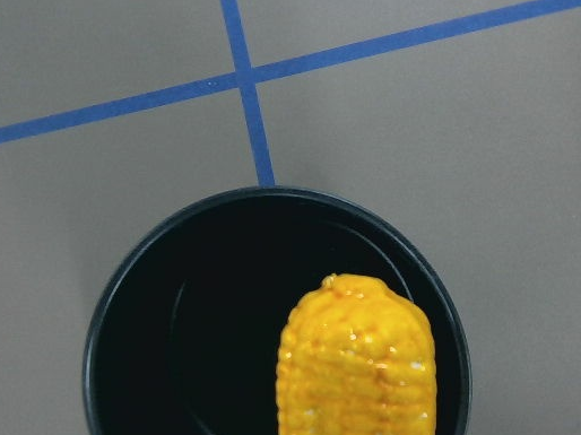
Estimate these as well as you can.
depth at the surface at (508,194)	30.5 cm.
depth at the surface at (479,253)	30.7 cm.
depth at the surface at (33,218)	33.8 cm.
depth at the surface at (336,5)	31.7 cm.
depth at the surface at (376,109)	31.4 cm.
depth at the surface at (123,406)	26.2 cm.
